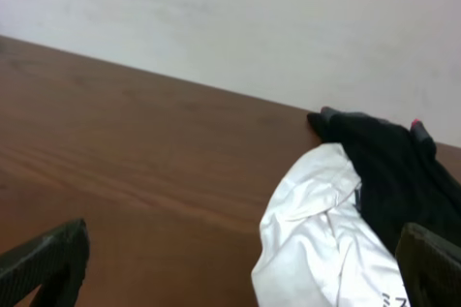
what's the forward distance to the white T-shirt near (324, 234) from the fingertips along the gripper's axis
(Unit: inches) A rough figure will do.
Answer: 6 in forward.
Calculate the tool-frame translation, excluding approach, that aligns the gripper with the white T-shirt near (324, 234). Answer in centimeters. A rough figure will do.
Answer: In the gripper's frame, pointing the fingers straight at the white T-shirt near (324, 234) calls for a shift of 8 cm to the right and 15 cm down.
